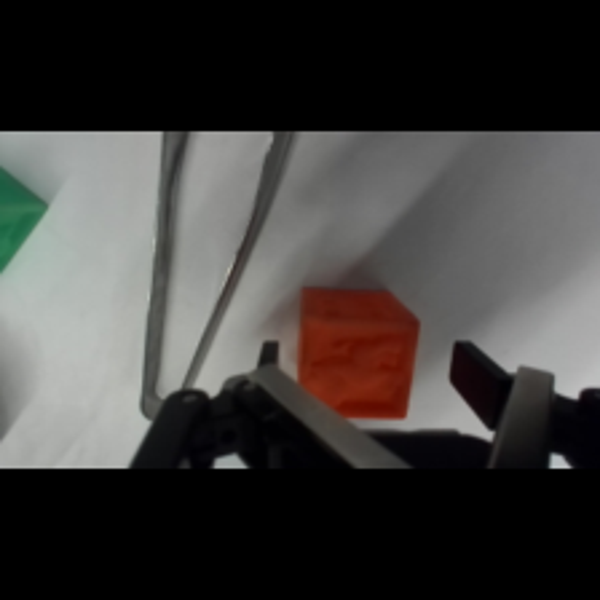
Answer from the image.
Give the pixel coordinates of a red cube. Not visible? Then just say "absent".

column 354, row 352

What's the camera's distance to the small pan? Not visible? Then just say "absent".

absent

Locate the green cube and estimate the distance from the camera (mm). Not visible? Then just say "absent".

column 17, row 215, 169 millimetres

